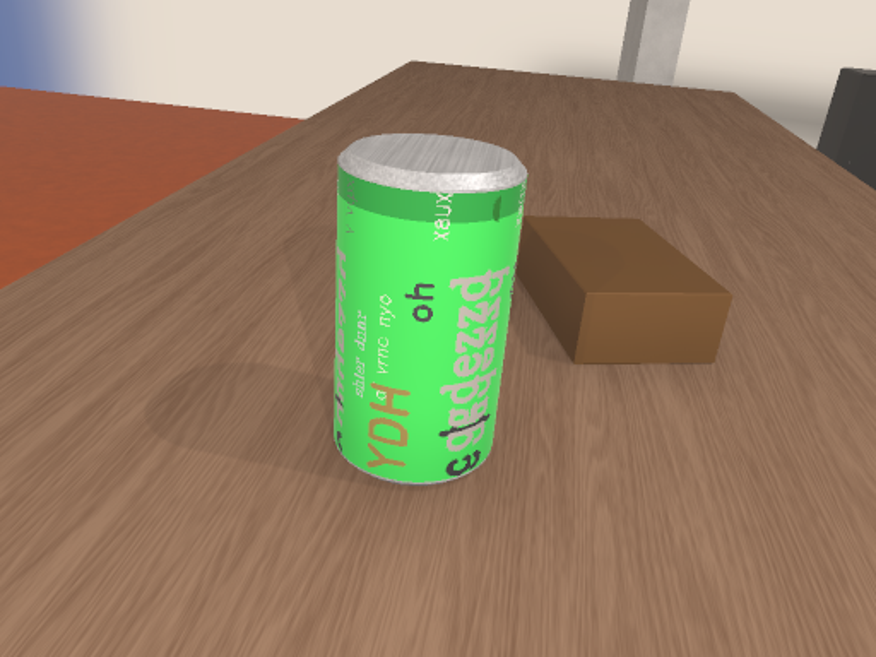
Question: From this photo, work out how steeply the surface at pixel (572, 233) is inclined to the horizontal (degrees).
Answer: Approximately 0°.

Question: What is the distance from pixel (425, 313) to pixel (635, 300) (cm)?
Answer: Approximately 16.0 centimetres.

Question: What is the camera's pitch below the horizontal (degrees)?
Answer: Approximately 26°.

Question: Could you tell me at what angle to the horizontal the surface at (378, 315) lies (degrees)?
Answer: Approximately 90°.

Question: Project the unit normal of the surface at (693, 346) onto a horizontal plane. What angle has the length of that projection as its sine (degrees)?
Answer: Approximately 90°.

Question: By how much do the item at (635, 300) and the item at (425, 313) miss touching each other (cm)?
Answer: Approximately 7.8 centimetres.

